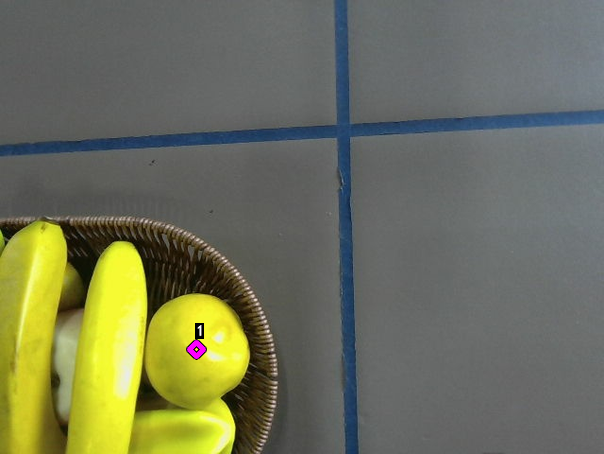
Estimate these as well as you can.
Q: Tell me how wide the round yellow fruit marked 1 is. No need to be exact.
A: Around 0.07 meters, I'd say.
